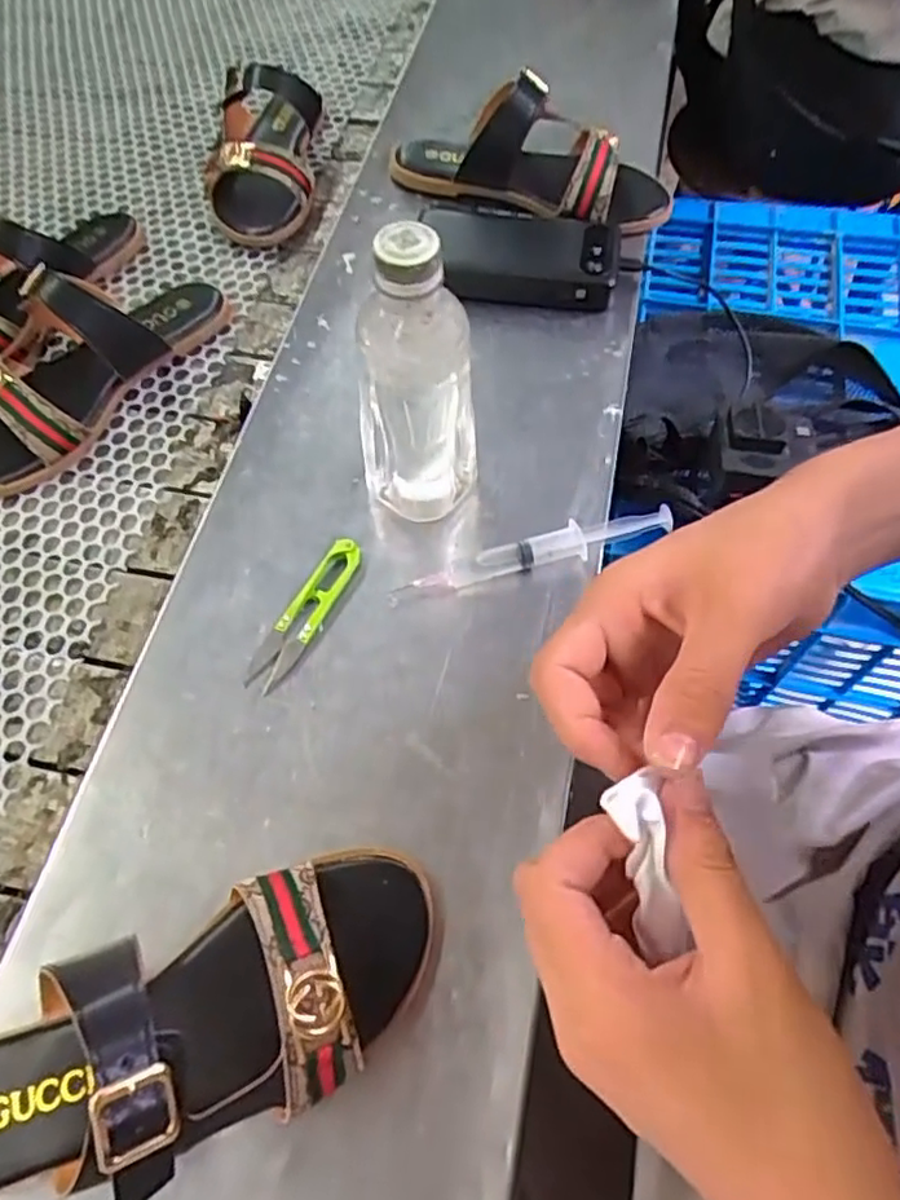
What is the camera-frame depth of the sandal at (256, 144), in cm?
64.2
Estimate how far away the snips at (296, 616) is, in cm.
43.2
